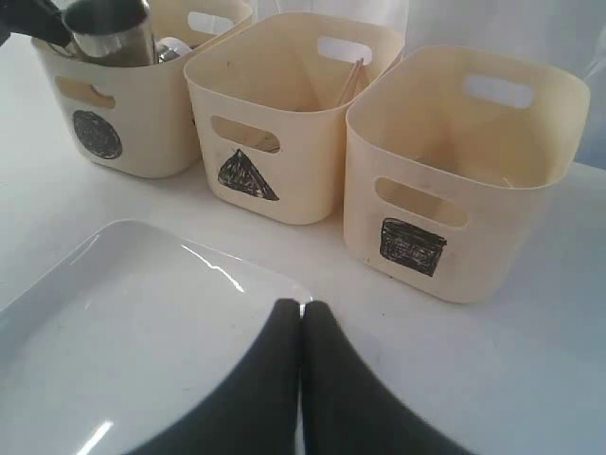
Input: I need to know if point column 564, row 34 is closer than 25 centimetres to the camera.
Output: no
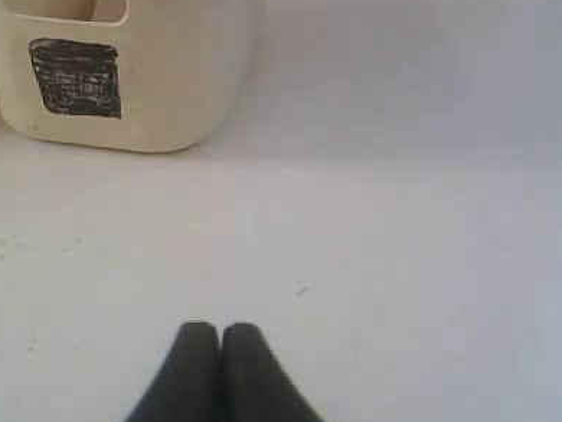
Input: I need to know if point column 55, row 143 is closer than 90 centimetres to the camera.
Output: yes
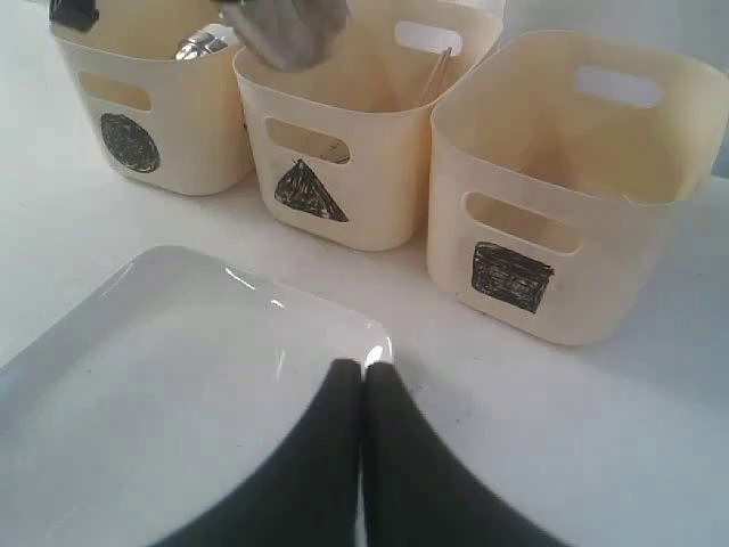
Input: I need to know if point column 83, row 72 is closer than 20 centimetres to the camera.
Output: no
